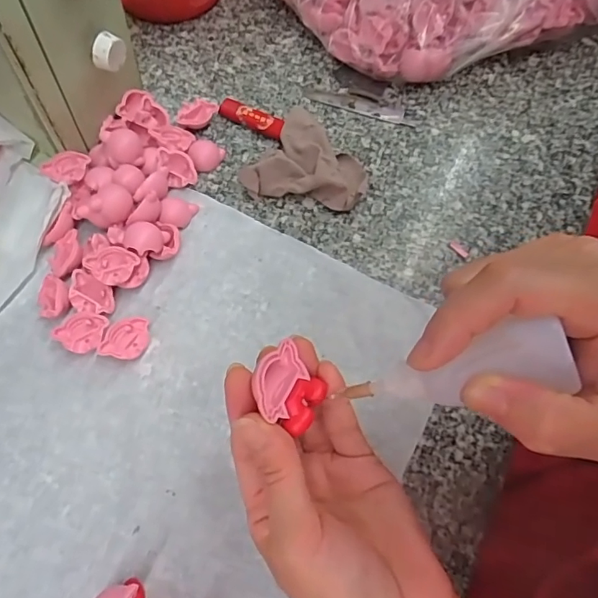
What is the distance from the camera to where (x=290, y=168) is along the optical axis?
39.4 centimetres

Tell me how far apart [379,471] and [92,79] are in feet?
1.154

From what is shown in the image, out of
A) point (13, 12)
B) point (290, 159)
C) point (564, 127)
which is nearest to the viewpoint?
point (13, 12)

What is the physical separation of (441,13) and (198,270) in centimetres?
31.2

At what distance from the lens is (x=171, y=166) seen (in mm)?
396

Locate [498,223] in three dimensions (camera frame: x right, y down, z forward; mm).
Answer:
(158, -60, 415)

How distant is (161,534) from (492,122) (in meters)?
0.429

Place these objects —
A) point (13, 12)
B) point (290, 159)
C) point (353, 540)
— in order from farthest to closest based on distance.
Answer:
1. point (290, 159)
2. point (13, 12)
3. point (353, 540)

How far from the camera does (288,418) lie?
0.709 feet

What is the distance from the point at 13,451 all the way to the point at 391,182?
347mm

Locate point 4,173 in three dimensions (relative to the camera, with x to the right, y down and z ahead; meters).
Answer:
(-0.232, -0.098, 0.368)

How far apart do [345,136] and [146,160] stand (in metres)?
0.174

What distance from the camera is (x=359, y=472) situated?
23.4 cm

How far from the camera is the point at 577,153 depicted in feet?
1.487

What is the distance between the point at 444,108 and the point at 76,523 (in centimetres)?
44.4

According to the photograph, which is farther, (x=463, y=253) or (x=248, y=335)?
(x=463, y=253)

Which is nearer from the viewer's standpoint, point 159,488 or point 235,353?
point 159,488

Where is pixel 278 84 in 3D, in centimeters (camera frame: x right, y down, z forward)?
(-2.1, -20.0, 46.3)

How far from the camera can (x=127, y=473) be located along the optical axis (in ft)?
0.997

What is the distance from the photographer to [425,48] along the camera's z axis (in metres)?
0.442

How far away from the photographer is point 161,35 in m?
0.480

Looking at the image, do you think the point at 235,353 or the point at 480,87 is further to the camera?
the point at 480,87

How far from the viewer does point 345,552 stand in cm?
19.5
